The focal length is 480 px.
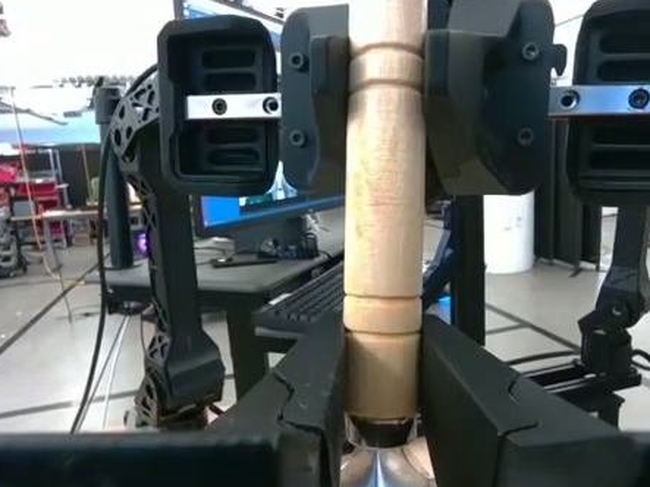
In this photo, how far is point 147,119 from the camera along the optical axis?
0.435 metres

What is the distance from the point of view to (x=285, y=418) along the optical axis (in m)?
0.062

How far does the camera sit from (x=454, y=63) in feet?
0.289

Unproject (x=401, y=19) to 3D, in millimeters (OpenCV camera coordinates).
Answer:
(15, -43, 92)

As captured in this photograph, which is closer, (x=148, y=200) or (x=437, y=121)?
(x=437, y=121)

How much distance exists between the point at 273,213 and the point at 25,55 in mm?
4620

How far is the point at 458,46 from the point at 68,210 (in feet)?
18.566

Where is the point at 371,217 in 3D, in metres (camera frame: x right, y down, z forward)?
(0.009, -0.005, 0.093)

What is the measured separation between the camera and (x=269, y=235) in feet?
3.535

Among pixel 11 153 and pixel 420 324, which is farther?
pixel 11 153

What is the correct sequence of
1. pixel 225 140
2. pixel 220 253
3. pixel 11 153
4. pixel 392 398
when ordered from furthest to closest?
pixel 11 153, pixel 220 253, pixel 225 140, pixel 392 398

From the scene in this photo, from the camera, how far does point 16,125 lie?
15.382ft

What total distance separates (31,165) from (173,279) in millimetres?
5333

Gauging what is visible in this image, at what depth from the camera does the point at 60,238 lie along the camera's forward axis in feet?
17.142

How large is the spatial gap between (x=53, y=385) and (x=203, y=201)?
7.953ft

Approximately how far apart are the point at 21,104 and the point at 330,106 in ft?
18.506

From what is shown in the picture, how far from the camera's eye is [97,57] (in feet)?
14.701

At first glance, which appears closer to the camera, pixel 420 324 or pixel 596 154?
pixel 420 324

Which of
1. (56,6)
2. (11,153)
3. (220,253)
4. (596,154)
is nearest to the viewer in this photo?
(596,154)

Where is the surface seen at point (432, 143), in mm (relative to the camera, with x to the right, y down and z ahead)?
(24, -23, 106)

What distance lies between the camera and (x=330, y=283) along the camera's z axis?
986mm

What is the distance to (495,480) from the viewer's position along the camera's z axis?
2.33 inches

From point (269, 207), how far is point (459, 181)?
0.889 metres
